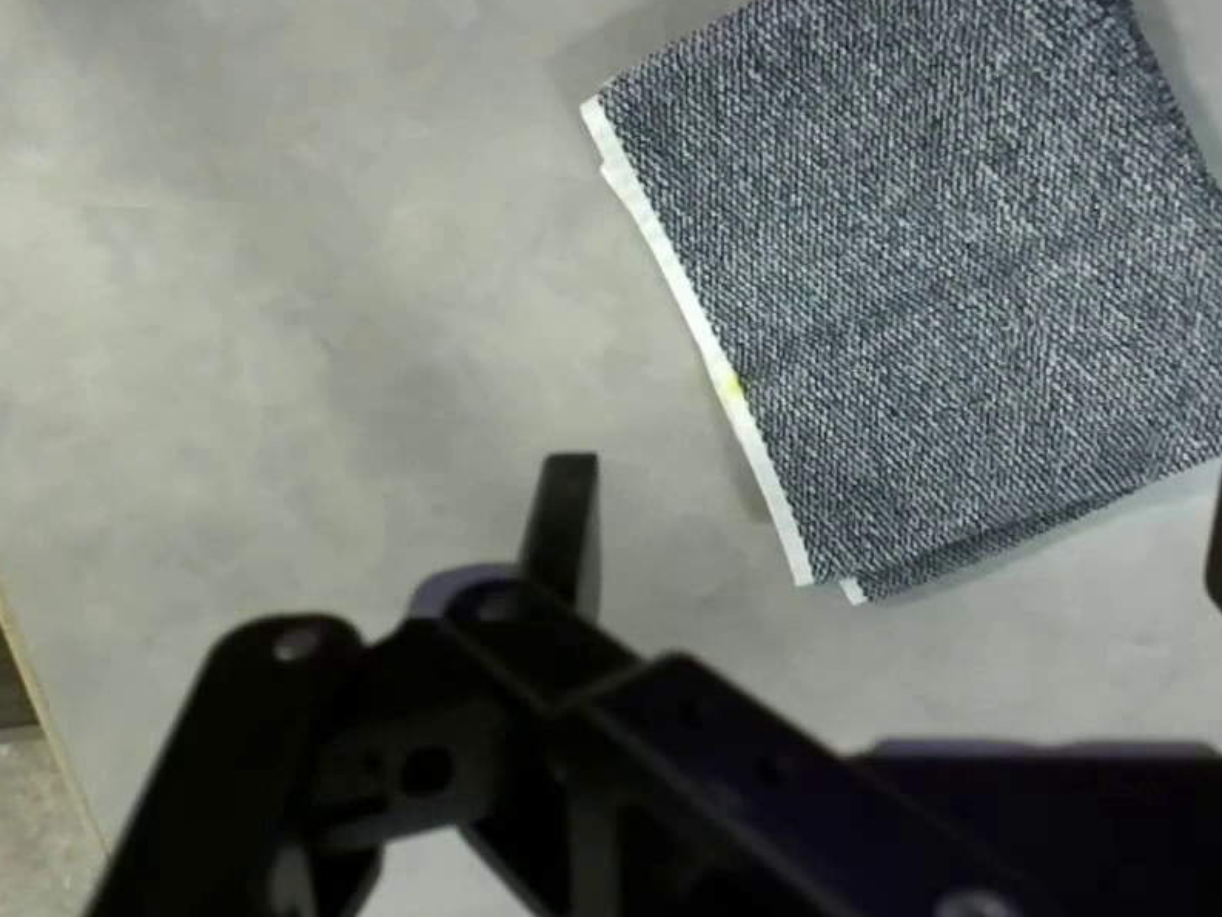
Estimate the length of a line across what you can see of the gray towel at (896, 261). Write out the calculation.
Real size: about 20.1 cm
Edge pixels: (701, 346), (1190, 136)
Size in pixels = sqrt((1190 - 701)^2 + (346 - 136)^2) = 532 px
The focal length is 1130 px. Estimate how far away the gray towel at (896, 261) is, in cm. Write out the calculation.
Depth = focal length * real size / size in pixels = 1130 * 20.1 / 532 = 42.7 cm
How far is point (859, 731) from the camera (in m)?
0.560
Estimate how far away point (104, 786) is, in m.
0.604
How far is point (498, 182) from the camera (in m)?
0.482
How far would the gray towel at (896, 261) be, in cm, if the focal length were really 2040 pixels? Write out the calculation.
Depth = focal length * real size / size in pixels = 2040 * 20.1 / 532 = 77.1 cm
